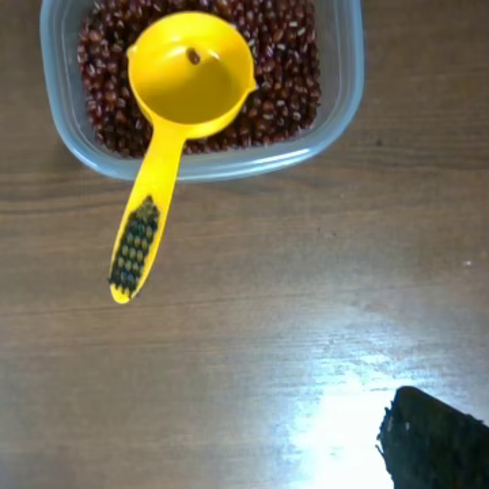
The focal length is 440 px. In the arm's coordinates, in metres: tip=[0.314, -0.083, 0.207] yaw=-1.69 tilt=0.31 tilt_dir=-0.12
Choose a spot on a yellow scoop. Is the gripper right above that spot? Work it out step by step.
Yellow scoop: pixel (189, 55)
Where the gripper would land: (182, 258)
Gap right in the picture ≈ 0.004 m
Gap up in the picture ≈ 0.124 m
Picture right, in the arm's axes = (cos(yaw), sin(yaw)) = (cos(-1.69), sin(-1.69)) = (-0.119, -0.993)
Picture up, in the arm's axes = (-sin(yaw), cos(yaw)) = (0.993, -0.119)
Move = gap right * picture right + gap up * picture up = 0.004 * (-0.119, -0.993) + 0.124 * (0.993, -0.119) = (0.123, -0.019) m
Goal = tip + move = (0.314, -0.083) + (0.123, -0.019) = (0.437, -0.102) m
Distance to move = sqrt(0.123^2 + (-0.019)^2) = 0.124 m
Lined up (within 0.02 m)? 0.124 >= 0.02, so no
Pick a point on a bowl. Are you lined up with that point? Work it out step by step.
Bowl: pixel (237, 163)
Where the gripper would land: (182, 258)
Gap right in the picture ≈ 0.029 m
Gap up in the picture ≈ 0.062 m
Picture right, in the arm's axes = (cos(yaw), sin(yaw)) = (cos(-1.69), sin(-1.69)) = (-0.119, -0.993)
Picture up, in the arm's axes = (-sin(yaw), cos(yaw)) = (0.993, -0.119)
Move = gap right * picture right + gap up * picture up = 0.029 * (-0.119, -0.993) + 0.062 * (0.993, -0.119) = (0.058, -0.036) m
Goal = tip + move = (0.314, -0.083) + (0.058, -0.036) = (0.372, -0.119) m
Distance to move = sqrt(0.058^2 + (-0.036)^2) = 0.068 m
Lined up (within 0.02 m)? 0.068 >= 0.02, so no
